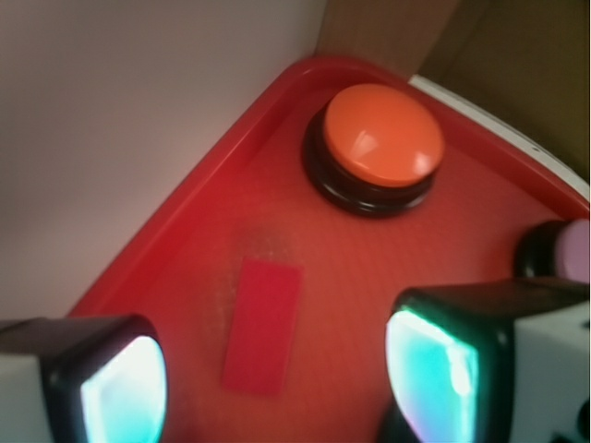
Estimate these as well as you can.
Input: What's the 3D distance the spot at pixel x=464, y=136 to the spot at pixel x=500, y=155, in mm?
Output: 29 mm.
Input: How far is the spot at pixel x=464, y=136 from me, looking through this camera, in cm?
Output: 21.1 cm.
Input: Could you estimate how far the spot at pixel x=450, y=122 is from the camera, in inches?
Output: 8.3 in.
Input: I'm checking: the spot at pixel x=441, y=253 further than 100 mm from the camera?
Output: Yes.
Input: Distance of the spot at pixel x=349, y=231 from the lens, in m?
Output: 0.180 m.
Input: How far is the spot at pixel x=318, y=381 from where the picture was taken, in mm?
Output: 149 mm.
